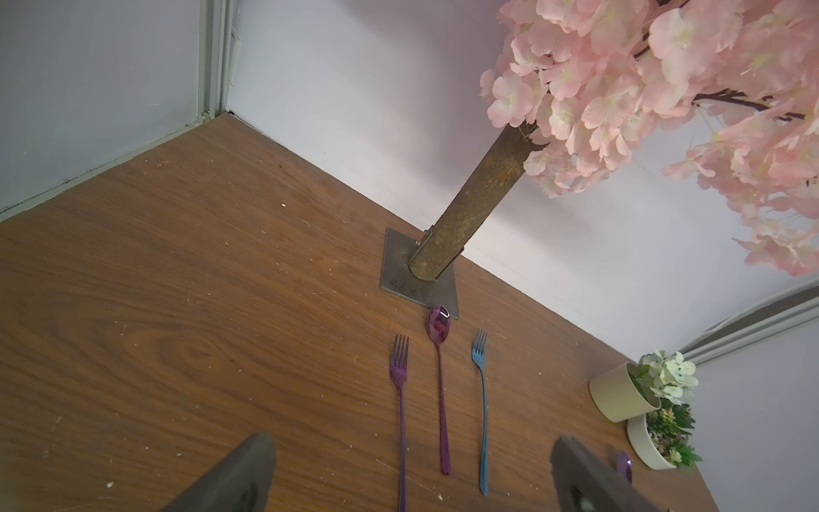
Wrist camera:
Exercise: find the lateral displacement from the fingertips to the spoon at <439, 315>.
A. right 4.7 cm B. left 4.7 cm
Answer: A
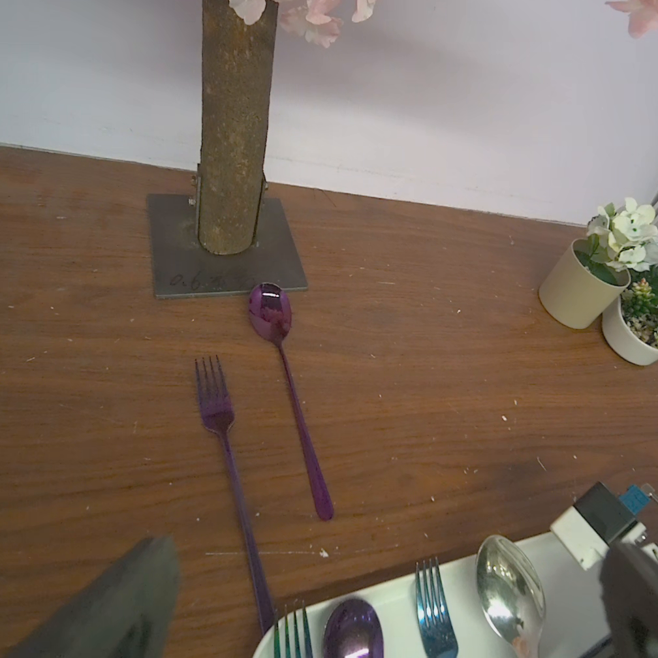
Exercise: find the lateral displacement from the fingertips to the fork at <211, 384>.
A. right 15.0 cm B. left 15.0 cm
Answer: B
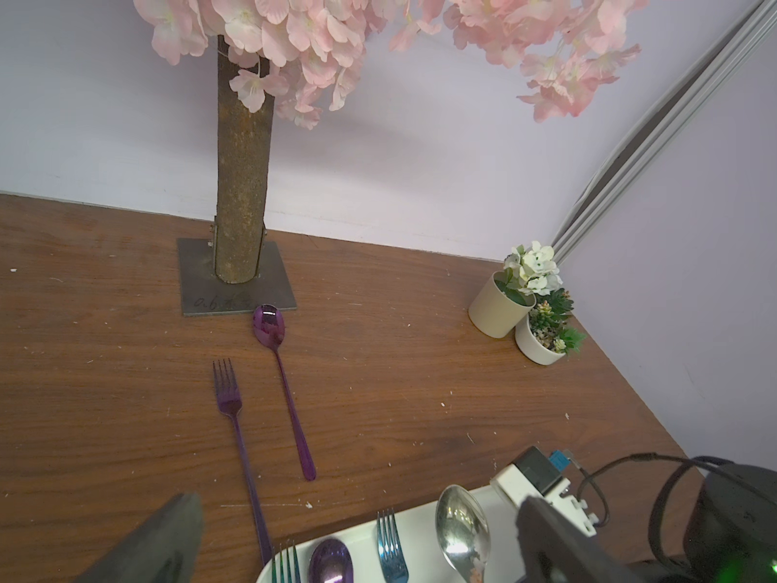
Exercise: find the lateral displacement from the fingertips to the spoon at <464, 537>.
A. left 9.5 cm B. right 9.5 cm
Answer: B
